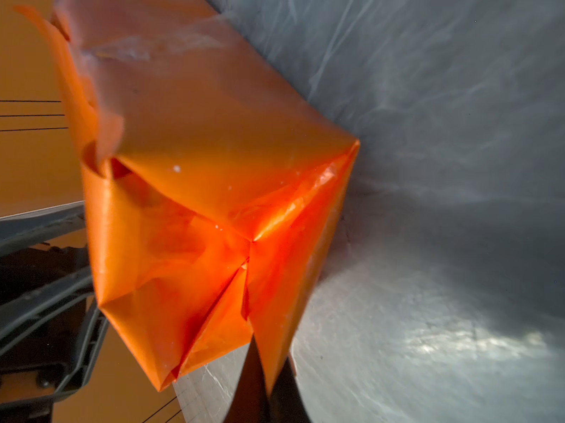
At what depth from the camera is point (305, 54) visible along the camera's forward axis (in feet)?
0.345

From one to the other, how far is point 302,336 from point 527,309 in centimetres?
11.3

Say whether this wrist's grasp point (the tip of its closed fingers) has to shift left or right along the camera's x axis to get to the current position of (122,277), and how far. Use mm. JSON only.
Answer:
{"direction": "left", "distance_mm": 49}

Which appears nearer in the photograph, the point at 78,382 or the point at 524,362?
the point at 524,362

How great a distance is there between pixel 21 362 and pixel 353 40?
19.6cm

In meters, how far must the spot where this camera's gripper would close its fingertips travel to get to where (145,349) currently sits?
0.049

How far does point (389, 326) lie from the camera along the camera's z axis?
110mm

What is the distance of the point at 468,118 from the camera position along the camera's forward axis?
7.3 centimetres

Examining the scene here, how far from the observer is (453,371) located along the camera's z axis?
0.095 metres

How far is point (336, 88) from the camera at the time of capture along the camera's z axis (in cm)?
9.9

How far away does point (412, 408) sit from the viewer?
0.112 meters

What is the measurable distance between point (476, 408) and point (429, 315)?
0.107 ft

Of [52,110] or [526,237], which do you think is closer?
[526,237]

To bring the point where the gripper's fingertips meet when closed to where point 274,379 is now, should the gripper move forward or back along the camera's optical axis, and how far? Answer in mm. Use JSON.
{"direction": "back", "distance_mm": 28}

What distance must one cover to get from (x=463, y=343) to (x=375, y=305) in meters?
0.031

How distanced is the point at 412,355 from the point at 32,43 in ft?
2.071

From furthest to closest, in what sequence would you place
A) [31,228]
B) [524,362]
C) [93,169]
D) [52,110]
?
[52,110] → [31,228] → [524,362] → [93,169]

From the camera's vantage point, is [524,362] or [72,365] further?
[72,365]

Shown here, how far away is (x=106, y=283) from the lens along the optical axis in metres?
0.077

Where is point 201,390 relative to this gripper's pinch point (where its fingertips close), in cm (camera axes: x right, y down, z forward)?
(-13.6, 24.1, 31.2)

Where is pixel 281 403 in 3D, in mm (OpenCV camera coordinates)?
(0, 46, 61)

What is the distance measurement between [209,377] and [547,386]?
0.376 metres

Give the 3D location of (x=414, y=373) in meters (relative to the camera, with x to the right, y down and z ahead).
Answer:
(0.056, 0.065, 0.107)

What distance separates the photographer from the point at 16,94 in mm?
410

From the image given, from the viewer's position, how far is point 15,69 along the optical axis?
37.9cm

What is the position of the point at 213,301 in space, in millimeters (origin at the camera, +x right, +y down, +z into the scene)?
(-32, 39, 108)

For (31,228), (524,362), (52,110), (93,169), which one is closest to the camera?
(93,169)
